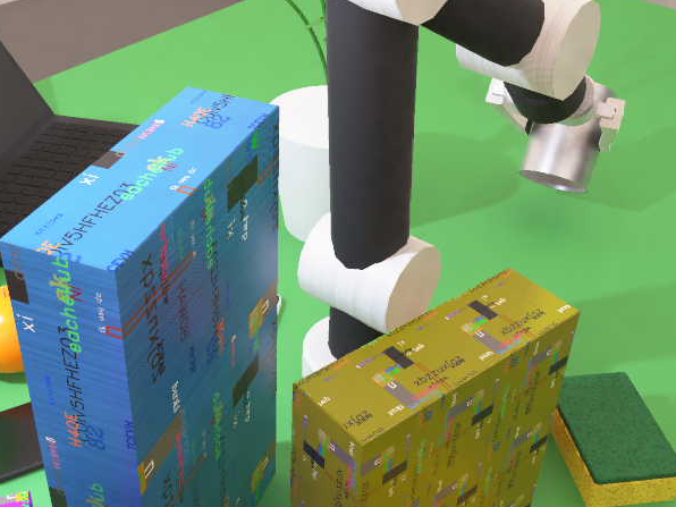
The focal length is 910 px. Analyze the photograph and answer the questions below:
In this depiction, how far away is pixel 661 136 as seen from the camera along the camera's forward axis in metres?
1.20

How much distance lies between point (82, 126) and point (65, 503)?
0.71 metres

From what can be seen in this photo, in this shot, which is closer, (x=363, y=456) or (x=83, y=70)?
(x=363, y=456)

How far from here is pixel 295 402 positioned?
493mm

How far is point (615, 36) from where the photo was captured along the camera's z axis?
1.48 meters

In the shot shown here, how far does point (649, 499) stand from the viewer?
0.69 metres

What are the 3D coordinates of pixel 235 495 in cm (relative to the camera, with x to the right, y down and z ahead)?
(-7.0, 16.5, 62.1)

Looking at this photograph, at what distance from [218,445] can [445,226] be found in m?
0.50

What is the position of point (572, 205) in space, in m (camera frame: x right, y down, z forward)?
(0.268, -0.055, 1.048)

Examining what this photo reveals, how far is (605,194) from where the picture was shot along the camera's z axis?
107.2 cm

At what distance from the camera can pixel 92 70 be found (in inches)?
50.69

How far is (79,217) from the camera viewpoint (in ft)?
1.38

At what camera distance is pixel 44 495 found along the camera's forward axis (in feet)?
2.22

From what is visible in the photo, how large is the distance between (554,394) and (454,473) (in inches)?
3.59

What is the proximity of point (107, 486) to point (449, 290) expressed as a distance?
494 mm

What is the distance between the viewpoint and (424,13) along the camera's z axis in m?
0.56

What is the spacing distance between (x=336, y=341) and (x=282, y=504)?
0.463 feet

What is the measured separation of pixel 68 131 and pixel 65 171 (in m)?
0.10

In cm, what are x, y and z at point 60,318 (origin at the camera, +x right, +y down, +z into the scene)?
(-12.7, 3.0, 41.6)
